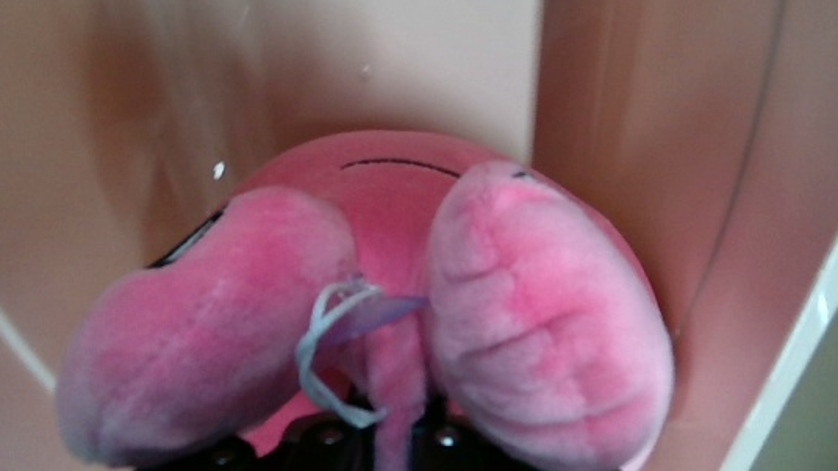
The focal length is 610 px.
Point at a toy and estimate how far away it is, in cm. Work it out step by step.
Location: (538, 312)
Edge pixels: (156, 264), (664, 415)
Span in pixels = √((664 − 156)² + (415 − 264)²) = 530 px
Physical span ≈ 8.8 cm
Distance from the camera = focal length × physical span ÷ span in pixels = 610 × 8.8 ÷ 530 = 10.1 cm
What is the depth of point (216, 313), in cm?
9.7
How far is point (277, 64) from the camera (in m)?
0.244
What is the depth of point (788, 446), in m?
0.521
